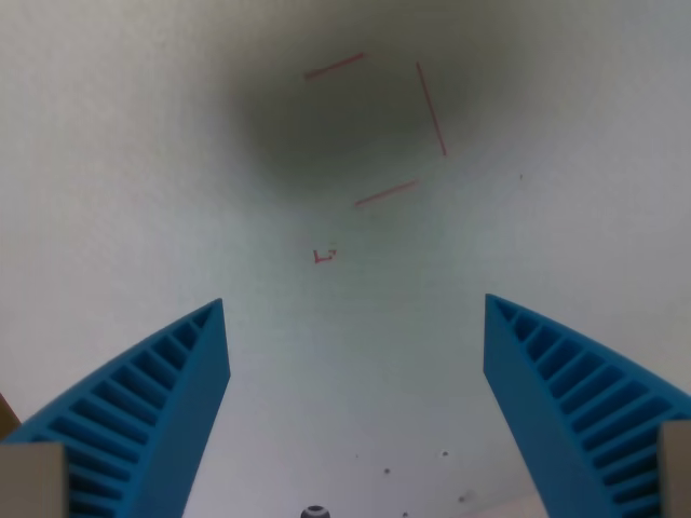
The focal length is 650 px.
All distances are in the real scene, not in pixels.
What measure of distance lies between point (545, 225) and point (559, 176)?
0.026 meters

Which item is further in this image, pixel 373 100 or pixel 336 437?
pixel 336 437

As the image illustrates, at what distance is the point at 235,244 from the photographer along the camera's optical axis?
0.332 metres

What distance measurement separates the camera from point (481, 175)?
32.1 cm

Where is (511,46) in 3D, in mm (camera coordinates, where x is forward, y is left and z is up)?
(295, -73, 98)

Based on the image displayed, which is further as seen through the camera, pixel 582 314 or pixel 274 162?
pixel 582 314

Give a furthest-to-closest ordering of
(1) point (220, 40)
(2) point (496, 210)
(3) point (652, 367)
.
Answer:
1. (3) point (652, 367)
2. (2) point (496, 210)
3. (1) point (220, 40)

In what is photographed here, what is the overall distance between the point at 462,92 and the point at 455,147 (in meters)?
0.026

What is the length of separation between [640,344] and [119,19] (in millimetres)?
315

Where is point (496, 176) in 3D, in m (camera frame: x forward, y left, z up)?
(0.322, -0.072, 0.044)

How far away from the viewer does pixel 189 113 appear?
0.302 meters

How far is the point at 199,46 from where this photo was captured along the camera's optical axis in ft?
0.950

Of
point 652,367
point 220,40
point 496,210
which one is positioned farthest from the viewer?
point 652,367

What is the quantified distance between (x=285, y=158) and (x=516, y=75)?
0.114 m

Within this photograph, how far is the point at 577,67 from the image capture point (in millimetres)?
300

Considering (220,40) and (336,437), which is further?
(336,437)

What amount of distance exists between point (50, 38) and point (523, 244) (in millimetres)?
243

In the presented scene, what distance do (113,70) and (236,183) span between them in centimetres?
7.3

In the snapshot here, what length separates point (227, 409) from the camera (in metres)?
0.378

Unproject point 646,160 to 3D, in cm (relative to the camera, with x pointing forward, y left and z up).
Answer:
(32.1, -14.5, 5.2)

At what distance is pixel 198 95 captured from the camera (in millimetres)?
299

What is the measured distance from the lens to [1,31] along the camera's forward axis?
28.4 cm

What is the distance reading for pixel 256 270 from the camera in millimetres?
339
